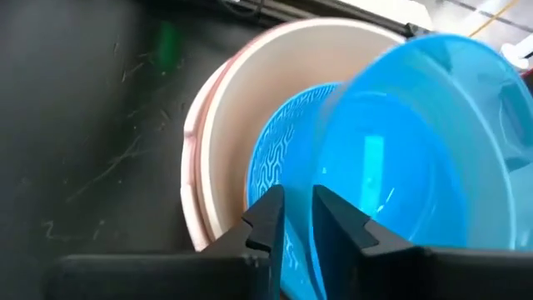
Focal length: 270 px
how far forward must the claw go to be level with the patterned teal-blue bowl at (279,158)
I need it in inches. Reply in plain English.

Along where the gripper points, the separation between its tips and the patterned teal-blue bowl at (279,158) is 0.9 in.

